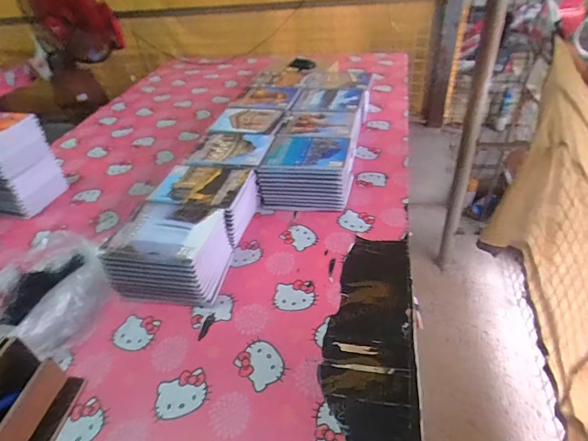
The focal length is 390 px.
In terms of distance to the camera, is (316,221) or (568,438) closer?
(316,221)

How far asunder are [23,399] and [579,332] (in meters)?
1.504

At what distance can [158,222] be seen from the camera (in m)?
0.785

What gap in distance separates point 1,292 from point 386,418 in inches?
30.89

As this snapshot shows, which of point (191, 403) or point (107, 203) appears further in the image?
point (107, 203)

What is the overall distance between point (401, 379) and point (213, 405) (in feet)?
0.970

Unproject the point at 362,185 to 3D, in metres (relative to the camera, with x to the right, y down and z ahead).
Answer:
(0.183, -0.095, 1.044)

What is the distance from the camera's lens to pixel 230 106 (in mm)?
1247

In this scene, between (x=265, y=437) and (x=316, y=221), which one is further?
(x=316, y=221)

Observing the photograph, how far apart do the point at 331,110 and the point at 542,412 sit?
52.97 inches

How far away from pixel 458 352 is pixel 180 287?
1.371 metres

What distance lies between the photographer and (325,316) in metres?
0.709

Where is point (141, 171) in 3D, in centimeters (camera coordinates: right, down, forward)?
(-50.1, -16.1, 127.5)

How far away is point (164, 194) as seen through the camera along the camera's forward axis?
0.871 m

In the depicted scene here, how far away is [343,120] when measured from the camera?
1.095m

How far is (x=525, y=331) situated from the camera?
1743mm

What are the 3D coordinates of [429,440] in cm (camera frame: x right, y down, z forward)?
(44.7, 72.9, 128.3)

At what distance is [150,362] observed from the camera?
666 mm

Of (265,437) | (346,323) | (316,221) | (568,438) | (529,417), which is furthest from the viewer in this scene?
(529,417)

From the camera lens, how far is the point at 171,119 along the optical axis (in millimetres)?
1499

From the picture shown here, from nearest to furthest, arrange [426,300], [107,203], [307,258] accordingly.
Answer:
[307,258]
[107,203]
[426,300]

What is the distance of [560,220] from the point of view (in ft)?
5.126

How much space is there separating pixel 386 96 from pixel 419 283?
3.043 ft
